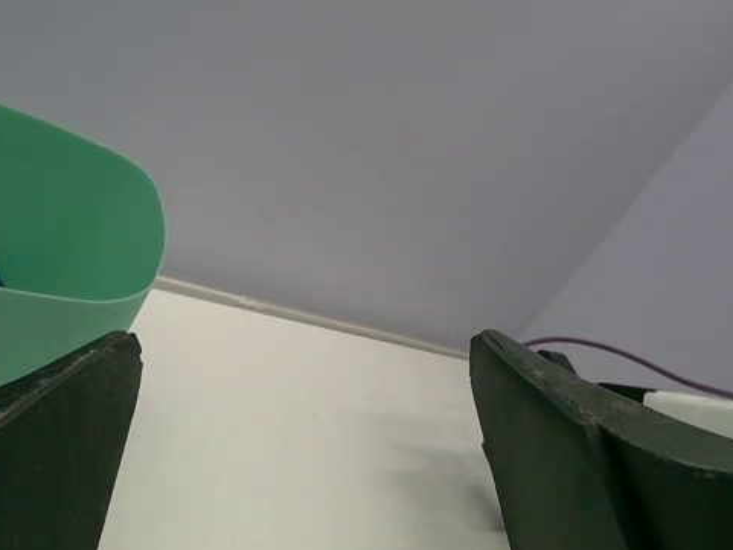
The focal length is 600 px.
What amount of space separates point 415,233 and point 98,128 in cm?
48.6

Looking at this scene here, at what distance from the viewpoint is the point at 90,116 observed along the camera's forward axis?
67.2 centimetres

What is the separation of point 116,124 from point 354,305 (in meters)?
0.476

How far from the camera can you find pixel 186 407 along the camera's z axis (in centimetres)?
63.8

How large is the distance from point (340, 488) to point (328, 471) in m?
0.024

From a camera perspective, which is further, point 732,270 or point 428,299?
point 428,299

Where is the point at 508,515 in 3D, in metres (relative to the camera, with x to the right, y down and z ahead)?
(0.029, 0.050, 0.124)

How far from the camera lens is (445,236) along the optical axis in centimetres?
97.4

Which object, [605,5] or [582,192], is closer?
[605,5]

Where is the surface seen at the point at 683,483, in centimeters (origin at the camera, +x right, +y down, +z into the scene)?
(3.3, 2.2, 6.4)

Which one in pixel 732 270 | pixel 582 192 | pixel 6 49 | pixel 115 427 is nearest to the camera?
pixel 115 427

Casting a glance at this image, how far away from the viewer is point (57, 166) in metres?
0.448

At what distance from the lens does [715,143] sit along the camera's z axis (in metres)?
0.969

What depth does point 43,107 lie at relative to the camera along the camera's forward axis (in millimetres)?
647

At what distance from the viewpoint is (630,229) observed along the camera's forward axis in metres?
1.055

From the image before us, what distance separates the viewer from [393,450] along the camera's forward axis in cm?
77.5

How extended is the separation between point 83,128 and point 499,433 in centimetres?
68.5

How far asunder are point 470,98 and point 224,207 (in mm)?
370

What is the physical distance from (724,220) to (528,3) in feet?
1.491

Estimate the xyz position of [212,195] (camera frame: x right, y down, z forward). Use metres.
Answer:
(-0.207, -0.106, 0.789)

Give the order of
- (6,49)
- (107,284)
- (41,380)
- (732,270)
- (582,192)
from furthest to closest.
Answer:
1. (582,192)
2. (732,270)
3. (6,49)
4. (107,284)
5. (41,380)

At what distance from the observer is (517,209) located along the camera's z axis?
0.989 meters

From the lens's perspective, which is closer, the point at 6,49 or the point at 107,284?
the point at 107,284
